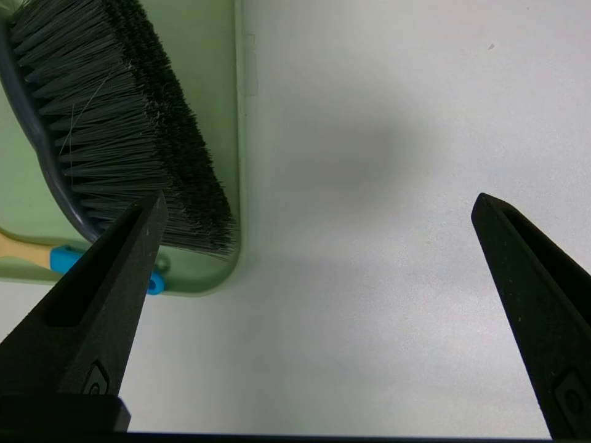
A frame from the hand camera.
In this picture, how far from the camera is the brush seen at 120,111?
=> 6.9 inches
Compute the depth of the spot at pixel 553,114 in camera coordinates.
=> 7.7 inches
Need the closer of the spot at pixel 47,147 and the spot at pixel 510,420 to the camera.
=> The spot at pixel 47,147
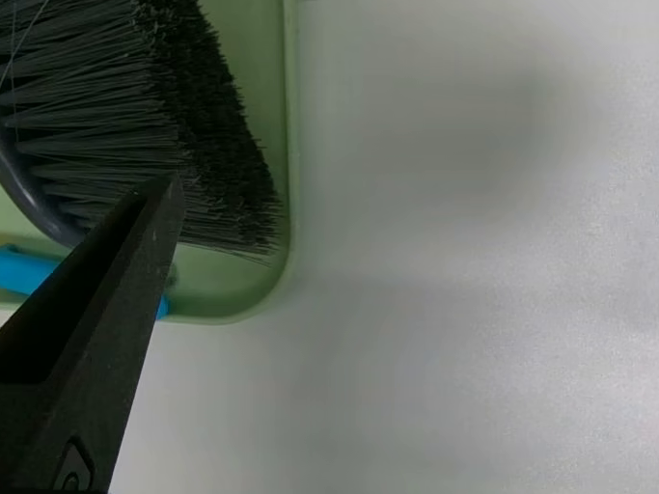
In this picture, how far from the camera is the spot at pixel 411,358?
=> 8.9 inches
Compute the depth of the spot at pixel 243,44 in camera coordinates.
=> 8.5 inches
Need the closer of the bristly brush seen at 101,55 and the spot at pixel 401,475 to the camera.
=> The bristly brush seen at 101,55
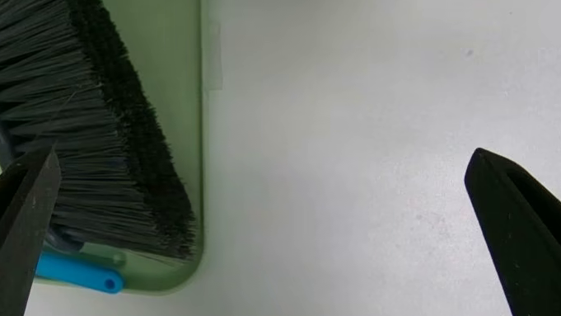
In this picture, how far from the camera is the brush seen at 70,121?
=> 9.0 inches
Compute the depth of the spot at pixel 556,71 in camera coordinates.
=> 10.3 inches
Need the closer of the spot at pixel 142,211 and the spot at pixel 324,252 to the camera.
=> The spot at pixel 142,211
